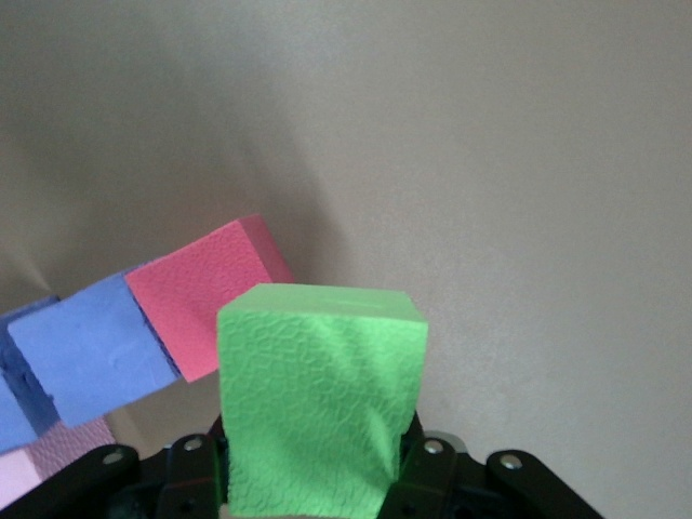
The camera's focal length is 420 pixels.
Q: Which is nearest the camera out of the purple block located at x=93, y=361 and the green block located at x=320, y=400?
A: The green block
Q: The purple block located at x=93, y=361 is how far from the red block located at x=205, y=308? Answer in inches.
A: 2.3 inches
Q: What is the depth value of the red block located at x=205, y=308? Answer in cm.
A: 19.3 centimetres
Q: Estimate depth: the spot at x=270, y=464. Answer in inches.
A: 4.7 inches
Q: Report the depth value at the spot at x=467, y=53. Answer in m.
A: 0.233 metres
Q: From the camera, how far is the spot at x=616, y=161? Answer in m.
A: 0.247 metres
